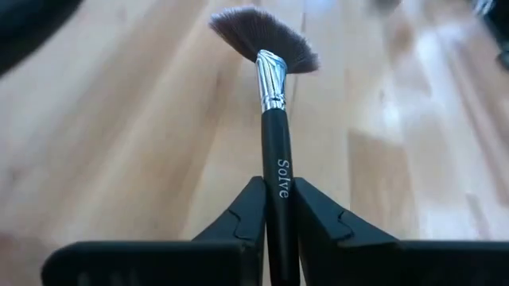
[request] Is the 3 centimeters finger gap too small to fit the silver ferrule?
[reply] no
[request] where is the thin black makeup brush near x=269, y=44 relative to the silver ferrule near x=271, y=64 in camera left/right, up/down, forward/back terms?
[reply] left 0.1 centimeters, then up 1.4 centimeters, then forward 0.9 centimeters
